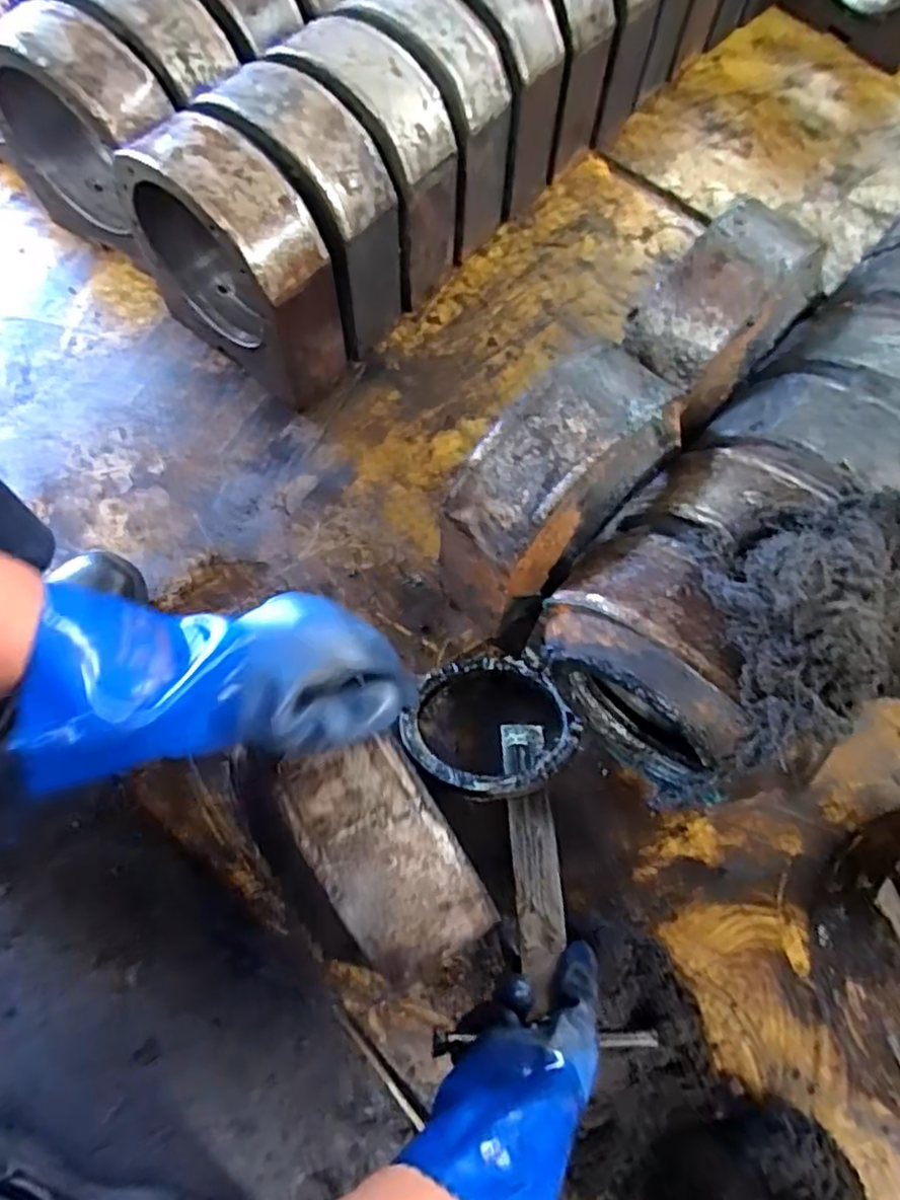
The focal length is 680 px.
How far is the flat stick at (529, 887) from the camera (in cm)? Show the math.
Opposite edges: (520, 724), (545, 1011)
Real span ≈ 23.0 cm
Span in pixels = sqrt((545 - 520)^2 + (1011 - 724)^2) = 288 px
Distance from the camera = focal length * real span / span in pixels = 680 * 23.0 / 288 = 54.3 cm
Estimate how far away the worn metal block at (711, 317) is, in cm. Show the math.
Opposite edges: (794, 220), (657, 376)
Real span ≈ 18.4 cm
Span in pixels = sqrt((794 - 657)^2 + (376 - 220)^2) = 208 px
Distance from the camera = focal length * real span / span in pixels = 680 * 18.4 / 208 = 60.2 cm
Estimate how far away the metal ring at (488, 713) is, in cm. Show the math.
Opposite edges: (397, 727), (582, 727)
Real span ≈ 16.8 cm
Span in pixels = 582 - 397 = 185 px
Distance from the camera = focal length * real span / span in pixels = 680 * 16.8 / 185 = 61.8 cm
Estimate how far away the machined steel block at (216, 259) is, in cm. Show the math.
Opposite edges: (164, 122), (308, 408)
Real span ≈ 33.3 cm
Span in pixels = sqrt((308 - 164)^2 + (408 - 122)^2) = 320 px
Distance from the camera = focal length * real span / span in pixels = 680 * 33.3 / 320 = 70.8 cm
